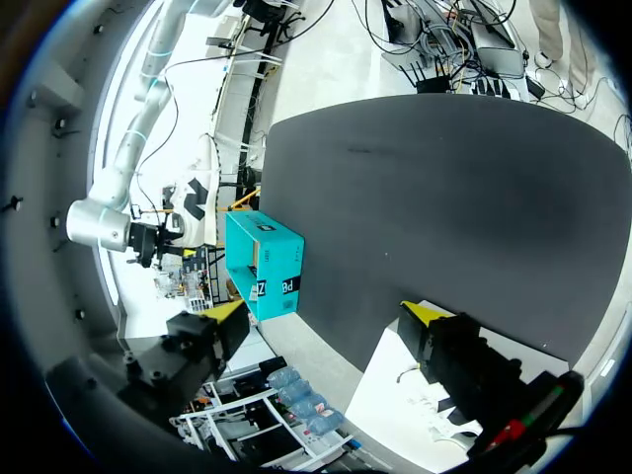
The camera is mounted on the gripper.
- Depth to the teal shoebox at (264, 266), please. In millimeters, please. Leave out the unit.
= 583
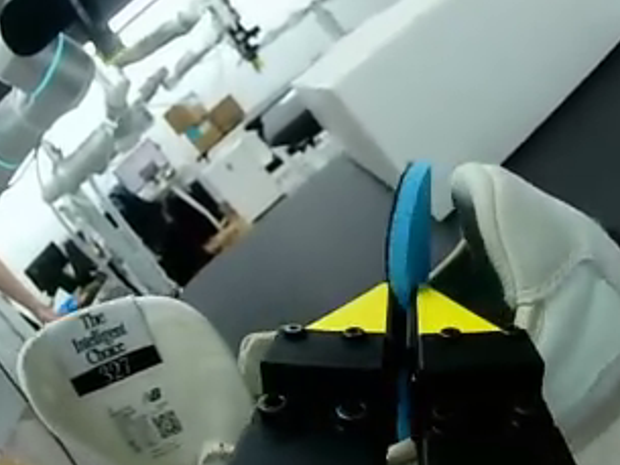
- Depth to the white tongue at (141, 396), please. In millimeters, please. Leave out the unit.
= 141
